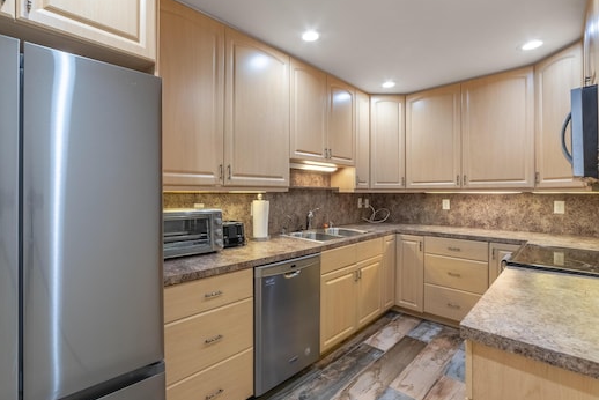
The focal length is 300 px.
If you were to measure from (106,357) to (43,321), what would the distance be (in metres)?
0.25

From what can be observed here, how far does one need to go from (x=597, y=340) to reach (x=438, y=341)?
2031 mm

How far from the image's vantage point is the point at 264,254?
72.4 inches

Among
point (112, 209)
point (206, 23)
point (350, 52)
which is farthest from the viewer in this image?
point (350, 52)

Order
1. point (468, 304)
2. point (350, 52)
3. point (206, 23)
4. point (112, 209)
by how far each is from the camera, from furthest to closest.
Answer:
point (468, 304) > point (350, 52) > point (206, 23) > point (112, 209)

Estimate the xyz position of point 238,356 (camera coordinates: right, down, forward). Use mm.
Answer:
(-342, 869, 1688)

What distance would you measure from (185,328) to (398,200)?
2.98m

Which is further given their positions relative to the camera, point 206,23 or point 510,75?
point 510,75

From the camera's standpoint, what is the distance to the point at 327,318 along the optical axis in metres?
2.30

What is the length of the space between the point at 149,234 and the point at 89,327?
1.18 feet

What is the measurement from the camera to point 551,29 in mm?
2028

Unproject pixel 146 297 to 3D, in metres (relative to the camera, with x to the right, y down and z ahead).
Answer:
(-0.59, 0.37, 1.13)

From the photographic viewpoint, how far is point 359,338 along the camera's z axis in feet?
8.78

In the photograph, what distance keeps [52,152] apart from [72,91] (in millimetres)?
211

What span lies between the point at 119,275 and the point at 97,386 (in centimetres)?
39

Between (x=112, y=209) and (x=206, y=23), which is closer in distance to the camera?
(x=112, y=209)

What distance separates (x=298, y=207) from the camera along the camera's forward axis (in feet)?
9.68

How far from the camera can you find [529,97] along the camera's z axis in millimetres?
2594

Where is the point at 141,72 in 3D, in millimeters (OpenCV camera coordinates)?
(-667, -539, 1228)

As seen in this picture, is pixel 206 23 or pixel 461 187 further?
pixel 461 187

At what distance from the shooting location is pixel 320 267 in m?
2.19

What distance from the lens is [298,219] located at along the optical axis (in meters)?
2.95

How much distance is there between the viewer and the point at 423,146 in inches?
125
